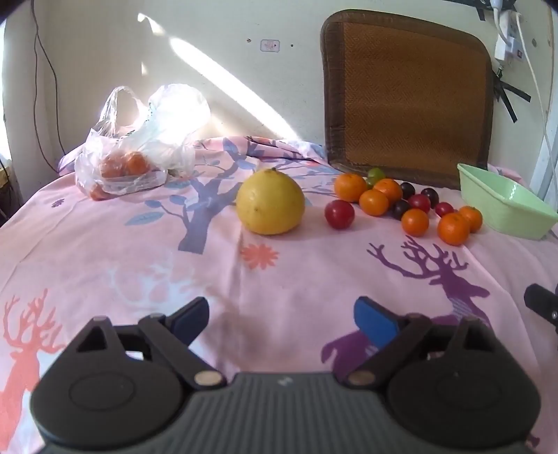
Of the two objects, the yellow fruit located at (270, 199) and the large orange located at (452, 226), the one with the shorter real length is the large orange.
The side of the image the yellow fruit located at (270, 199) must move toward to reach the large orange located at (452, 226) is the right.
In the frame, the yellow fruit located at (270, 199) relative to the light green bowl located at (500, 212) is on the left.
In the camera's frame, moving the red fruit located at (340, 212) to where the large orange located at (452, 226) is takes 12.6 cm right, 1.2 cm down and 1.3 cm back.
